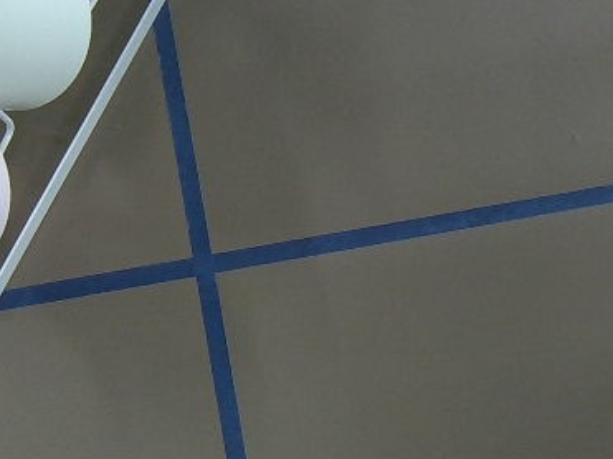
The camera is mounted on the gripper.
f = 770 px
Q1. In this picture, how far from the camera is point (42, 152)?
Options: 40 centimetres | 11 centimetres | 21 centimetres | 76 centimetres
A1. 40 centimetres

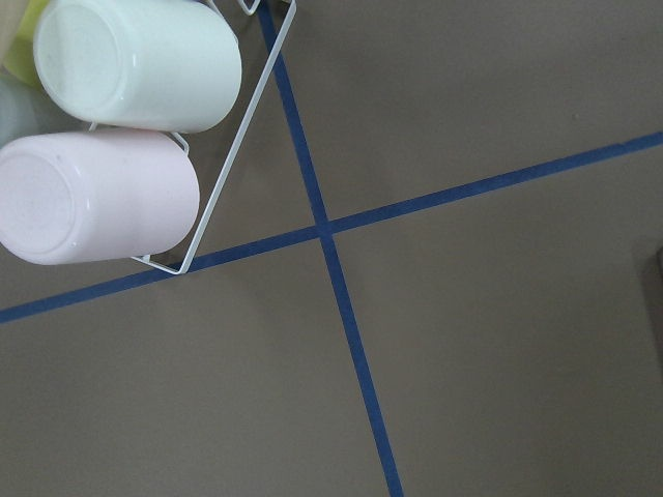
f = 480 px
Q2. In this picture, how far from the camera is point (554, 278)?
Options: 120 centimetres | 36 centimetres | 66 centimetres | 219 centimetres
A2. 36 centimetres

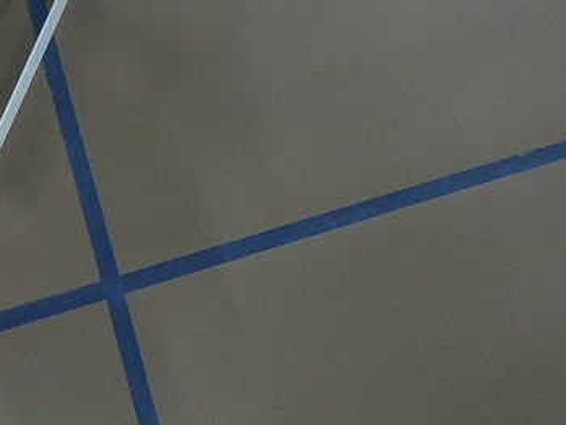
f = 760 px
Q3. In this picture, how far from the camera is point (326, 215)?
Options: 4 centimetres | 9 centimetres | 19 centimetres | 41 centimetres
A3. 41 centimetres

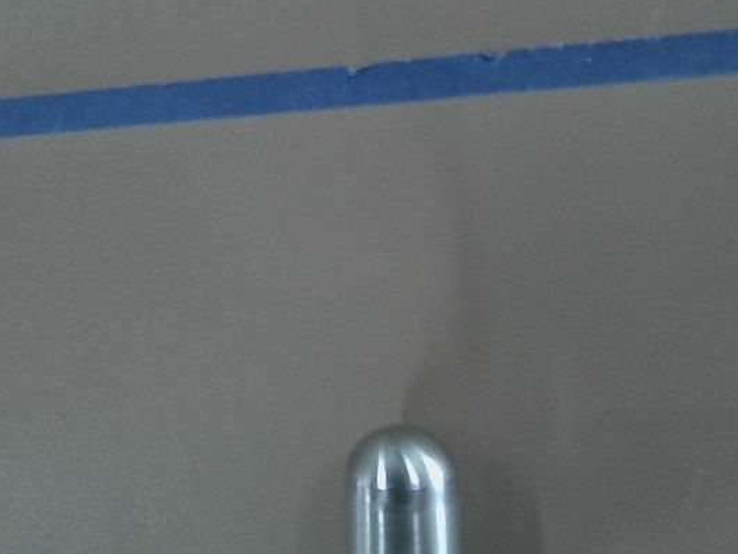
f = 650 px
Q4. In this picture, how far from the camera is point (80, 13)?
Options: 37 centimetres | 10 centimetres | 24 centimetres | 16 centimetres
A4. 16 centimetres

